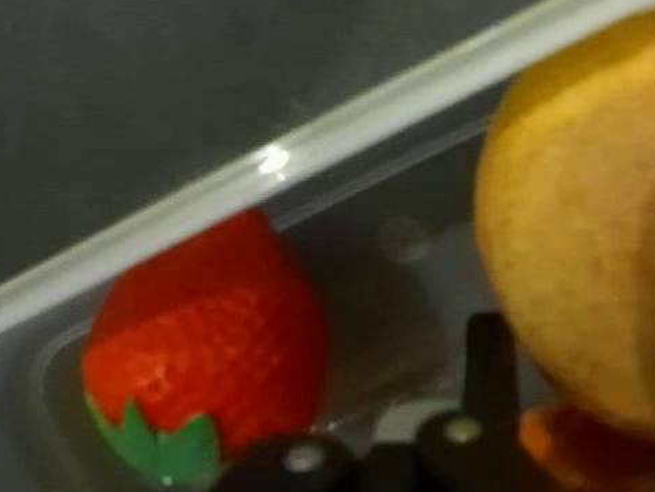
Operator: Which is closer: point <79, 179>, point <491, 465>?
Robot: Point <491, 465>
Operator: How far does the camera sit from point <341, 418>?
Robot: 21.4 centimetres
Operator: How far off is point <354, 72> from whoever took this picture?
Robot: 19.3 centimetres
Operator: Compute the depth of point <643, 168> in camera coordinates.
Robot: 12.7 centimetres
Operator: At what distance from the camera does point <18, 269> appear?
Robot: 22.9 centimetres
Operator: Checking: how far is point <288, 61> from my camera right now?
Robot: 19.6 centimetres
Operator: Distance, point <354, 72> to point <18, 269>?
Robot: 8.7 centimetres
